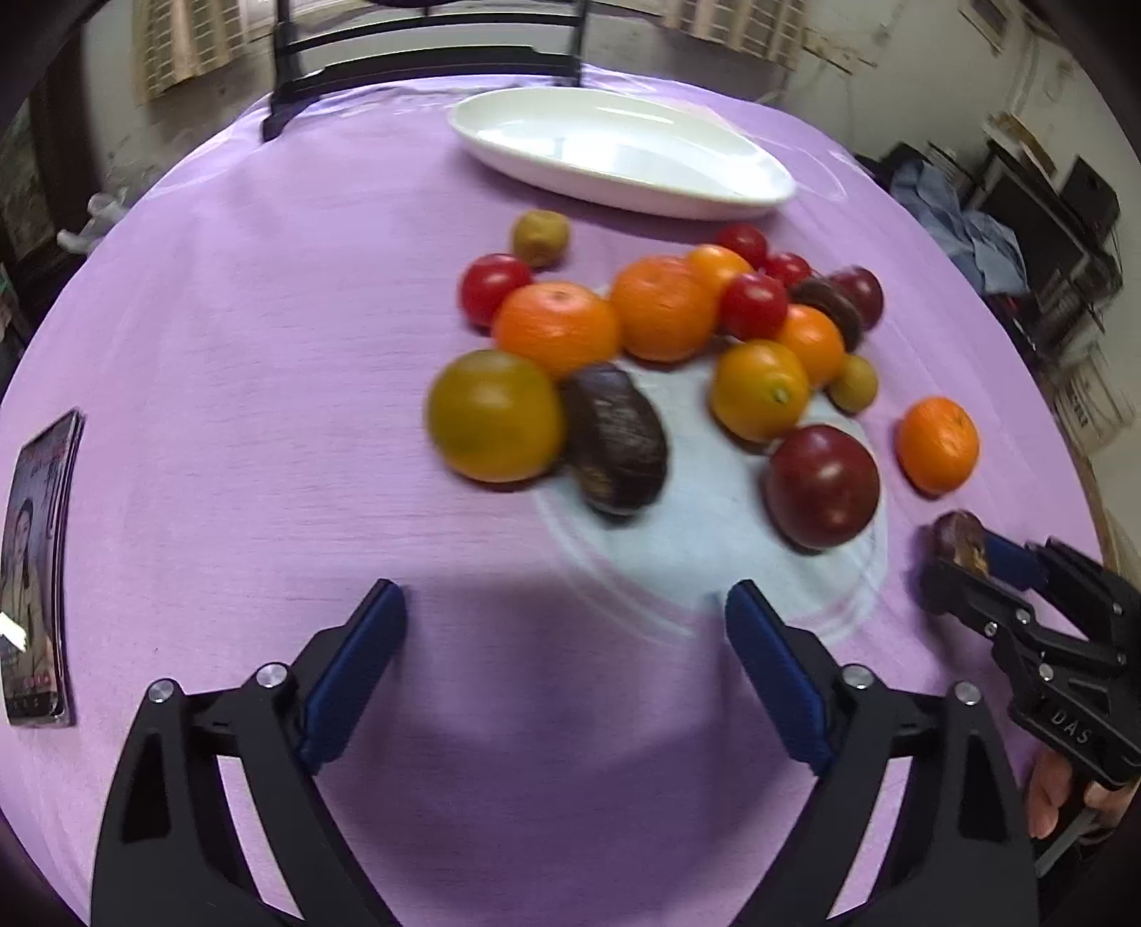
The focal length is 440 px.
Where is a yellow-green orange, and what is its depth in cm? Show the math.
Pixel: (493, 413)
Endpoints: (472, 352), (514, 481)
Span in pixels = sqrt((514 - 472)^2 + (481 - 352)^2) = 136 px
True span ≈ 3.8 cm
Distance from the camera = focal length * true span / span in pixels = 440 * 3.8 / 136 = 12.3 cm
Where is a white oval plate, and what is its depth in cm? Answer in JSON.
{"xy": [600, 146], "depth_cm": 27.3}
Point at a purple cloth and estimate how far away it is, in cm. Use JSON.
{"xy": [564, 751], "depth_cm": 10.0}
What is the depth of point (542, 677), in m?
0.110
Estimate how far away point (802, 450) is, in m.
0.121
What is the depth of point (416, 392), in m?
0.149
